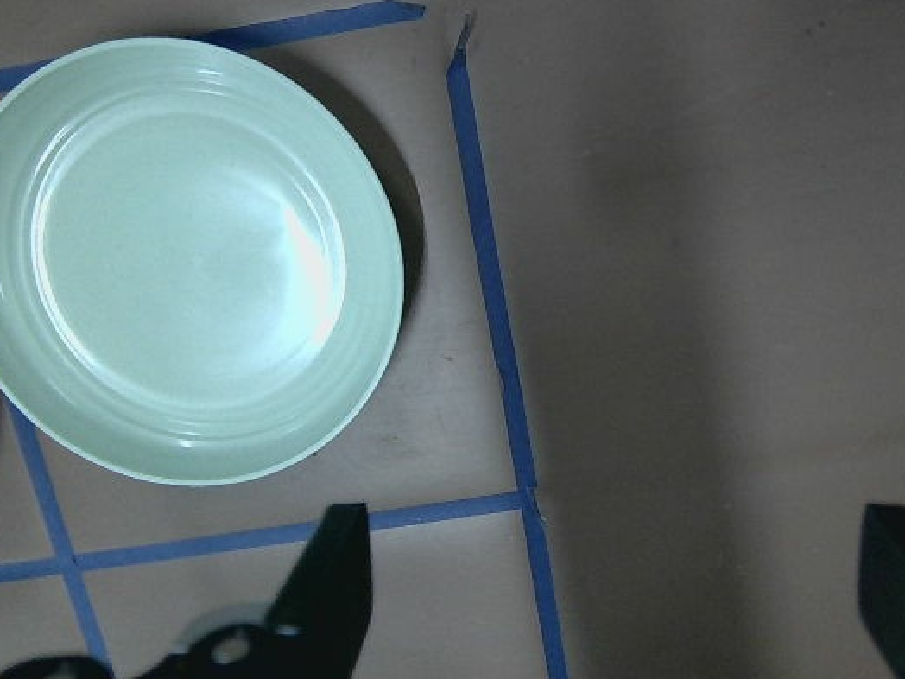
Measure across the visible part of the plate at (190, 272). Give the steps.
True span ~ 19.6 cm
Edges: (188, 42), (188, 482)
Span in the image = 482 - 42 = 440 px
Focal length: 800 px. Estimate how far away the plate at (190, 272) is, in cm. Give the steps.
Depth = focal length * true span / span in the image = 800 * 19.6 / 440 = 35.6 cm
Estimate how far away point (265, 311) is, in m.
0.371
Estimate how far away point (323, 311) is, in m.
0.371
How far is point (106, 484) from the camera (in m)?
0.391
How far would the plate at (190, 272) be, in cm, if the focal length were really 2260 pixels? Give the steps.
Depth = focal length * true span / span in the image = 2260 * 19.6 / 440 = 100.7 cm
